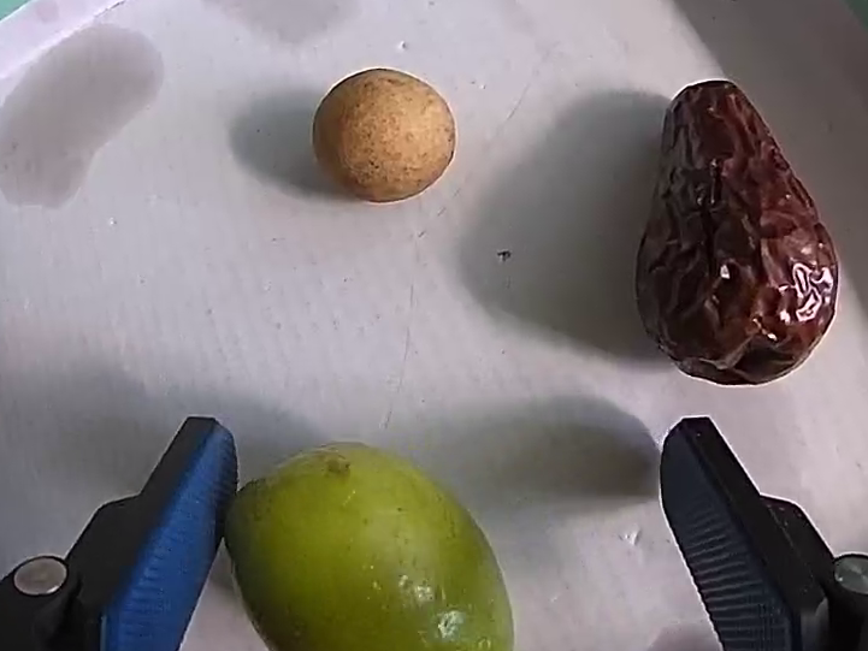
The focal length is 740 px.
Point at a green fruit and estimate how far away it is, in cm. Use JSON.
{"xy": [370, 580], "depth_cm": 9.6}
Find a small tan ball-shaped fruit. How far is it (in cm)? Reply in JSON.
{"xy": [383, 130], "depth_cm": 13.0}
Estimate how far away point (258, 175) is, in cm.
15.8
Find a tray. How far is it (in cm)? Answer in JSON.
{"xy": [88, 232], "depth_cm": 16.3}
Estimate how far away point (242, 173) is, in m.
0.159
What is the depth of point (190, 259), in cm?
15.5
